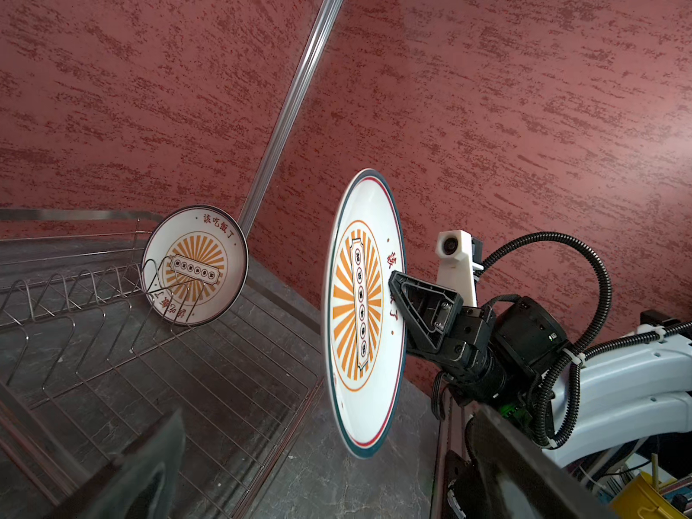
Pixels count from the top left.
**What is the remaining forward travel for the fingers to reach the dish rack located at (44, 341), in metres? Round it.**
0.21 m

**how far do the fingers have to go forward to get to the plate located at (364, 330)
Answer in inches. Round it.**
4 in

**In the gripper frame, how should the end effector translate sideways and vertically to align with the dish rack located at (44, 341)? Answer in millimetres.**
330 mm left; 147 mm down

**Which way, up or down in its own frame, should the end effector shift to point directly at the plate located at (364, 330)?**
down

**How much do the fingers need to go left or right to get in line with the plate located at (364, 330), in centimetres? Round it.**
3 cm right

